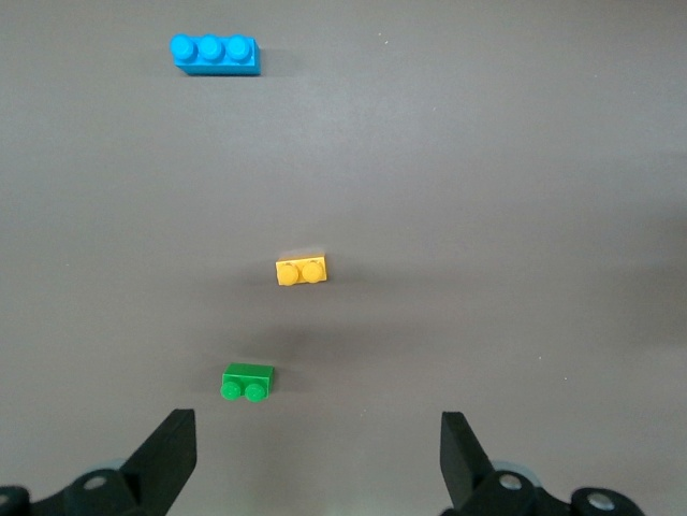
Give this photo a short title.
Toy bricks before a gripper
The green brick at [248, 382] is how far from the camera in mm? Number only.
558
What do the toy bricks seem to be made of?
They seem to be made of shiny plastic.
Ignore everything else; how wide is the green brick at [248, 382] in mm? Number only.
65
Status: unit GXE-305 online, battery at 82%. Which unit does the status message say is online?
GXE-305
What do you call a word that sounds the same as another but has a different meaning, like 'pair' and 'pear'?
It is called a homophone.
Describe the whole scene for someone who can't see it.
Three toy building bricks, one blue, one yellow and one green, lie spread out on a plain grey surface. Two black gripper fingers reach in from the bottom corners. Soft shadows fall across the surface.
